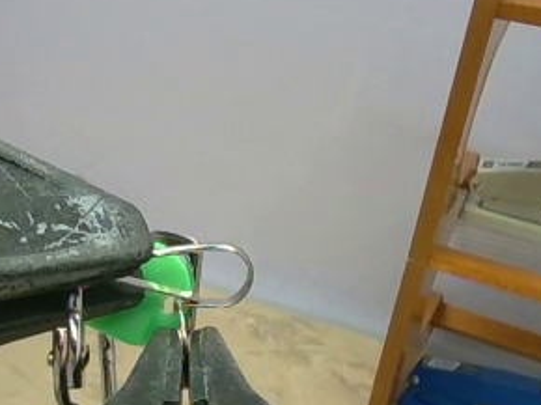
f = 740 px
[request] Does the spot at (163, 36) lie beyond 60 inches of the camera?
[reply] no
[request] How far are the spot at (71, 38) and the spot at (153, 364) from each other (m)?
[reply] 0.568 meters
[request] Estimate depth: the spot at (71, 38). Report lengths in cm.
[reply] 63.6 centimeters
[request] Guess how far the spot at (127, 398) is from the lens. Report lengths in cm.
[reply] 10.0 centimeters
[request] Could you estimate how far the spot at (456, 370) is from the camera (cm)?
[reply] 50.1 centimeters
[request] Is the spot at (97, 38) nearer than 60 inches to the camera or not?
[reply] yes
